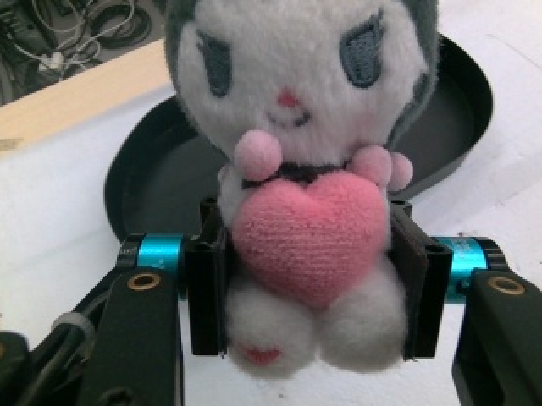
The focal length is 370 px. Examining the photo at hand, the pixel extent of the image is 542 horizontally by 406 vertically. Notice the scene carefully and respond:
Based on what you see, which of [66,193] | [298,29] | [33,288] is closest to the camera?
[298,29]

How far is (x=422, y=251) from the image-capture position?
0.248 feet

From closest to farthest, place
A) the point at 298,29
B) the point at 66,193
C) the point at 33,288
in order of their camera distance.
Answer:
the point at 298,29, the point at 33,288, the point at 66,193

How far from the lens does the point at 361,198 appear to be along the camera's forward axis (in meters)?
0.070

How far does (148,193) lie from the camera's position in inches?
10.92

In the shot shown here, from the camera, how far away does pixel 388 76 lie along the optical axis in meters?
0.063

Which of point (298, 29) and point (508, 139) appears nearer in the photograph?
point (298, 29)

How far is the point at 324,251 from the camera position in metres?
0.069

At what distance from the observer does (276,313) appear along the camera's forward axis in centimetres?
7.4

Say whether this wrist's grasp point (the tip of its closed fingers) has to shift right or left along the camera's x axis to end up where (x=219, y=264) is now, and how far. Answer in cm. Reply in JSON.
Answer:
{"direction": "left", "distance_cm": 1.9}

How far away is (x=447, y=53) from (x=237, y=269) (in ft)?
1.006

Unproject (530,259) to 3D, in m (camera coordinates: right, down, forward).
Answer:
(0.174, 0.038, 0.246)

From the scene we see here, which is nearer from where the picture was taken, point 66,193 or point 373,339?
point 373,339

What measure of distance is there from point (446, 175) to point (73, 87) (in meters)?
0.353

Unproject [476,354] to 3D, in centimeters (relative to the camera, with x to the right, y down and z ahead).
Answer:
(4.0, 2.9, 7.2)

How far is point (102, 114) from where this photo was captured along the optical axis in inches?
12.70

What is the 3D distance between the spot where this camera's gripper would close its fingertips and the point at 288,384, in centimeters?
14.3

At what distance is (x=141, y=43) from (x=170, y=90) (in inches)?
46.15

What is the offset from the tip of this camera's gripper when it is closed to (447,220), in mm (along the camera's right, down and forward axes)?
(116, 6, 148)

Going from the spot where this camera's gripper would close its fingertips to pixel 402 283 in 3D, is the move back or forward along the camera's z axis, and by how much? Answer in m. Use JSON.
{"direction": "back", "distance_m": 0.033}

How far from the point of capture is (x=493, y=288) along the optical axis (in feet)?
0.231

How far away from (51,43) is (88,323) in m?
1.622

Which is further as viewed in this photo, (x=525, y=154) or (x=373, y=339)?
(x=525, y=154)

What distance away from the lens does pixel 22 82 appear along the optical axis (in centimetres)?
125.7

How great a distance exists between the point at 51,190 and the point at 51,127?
0.087 metres

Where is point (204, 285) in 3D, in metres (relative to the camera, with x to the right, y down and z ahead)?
(-0.014, 0.017, 0.075)
